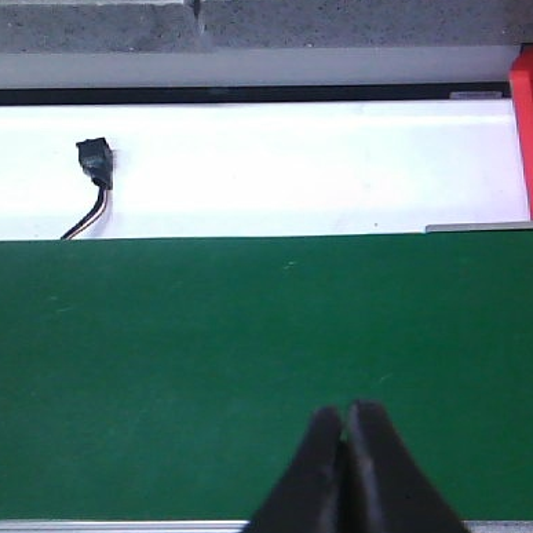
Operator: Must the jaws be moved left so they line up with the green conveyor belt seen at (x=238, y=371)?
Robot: yep
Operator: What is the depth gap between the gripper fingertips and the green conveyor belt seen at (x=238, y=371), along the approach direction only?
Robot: approximately 0.188 m
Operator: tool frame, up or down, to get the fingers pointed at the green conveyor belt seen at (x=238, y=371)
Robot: down
